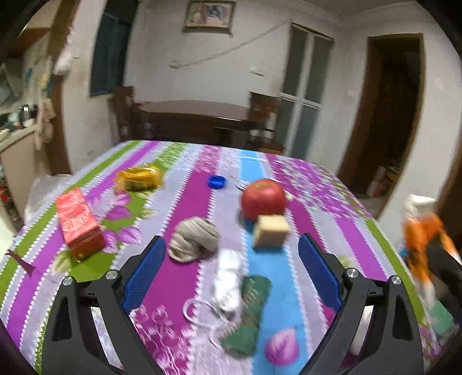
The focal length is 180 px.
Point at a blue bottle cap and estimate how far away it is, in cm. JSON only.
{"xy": [217, 182], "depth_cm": 38.6}
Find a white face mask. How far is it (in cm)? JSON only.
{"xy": [228, 277], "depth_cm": 17.6}
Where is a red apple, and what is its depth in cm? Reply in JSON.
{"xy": [263, 199], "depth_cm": 26.2}
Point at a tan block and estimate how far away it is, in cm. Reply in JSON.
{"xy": [271, 231], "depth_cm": 23.0}
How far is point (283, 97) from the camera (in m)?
2.084
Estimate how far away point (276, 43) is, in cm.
163.1
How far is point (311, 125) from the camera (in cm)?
229.0
